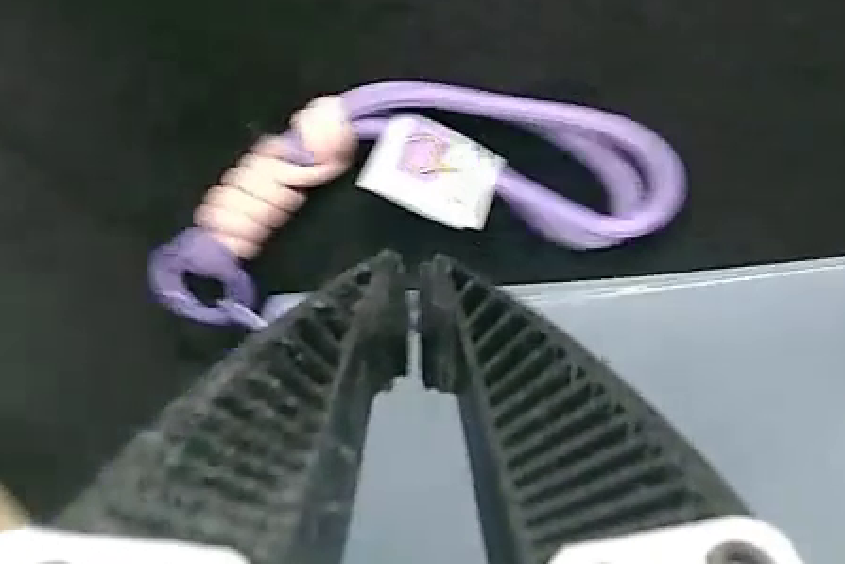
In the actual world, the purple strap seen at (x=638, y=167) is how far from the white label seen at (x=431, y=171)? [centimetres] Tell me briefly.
About 5.9 centimetres, straight-line.
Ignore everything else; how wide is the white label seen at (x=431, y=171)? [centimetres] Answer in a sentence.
That'd be about 2.4 centimetres.
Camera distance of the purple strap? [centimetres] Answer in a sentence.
That's 24.0 centimetres.
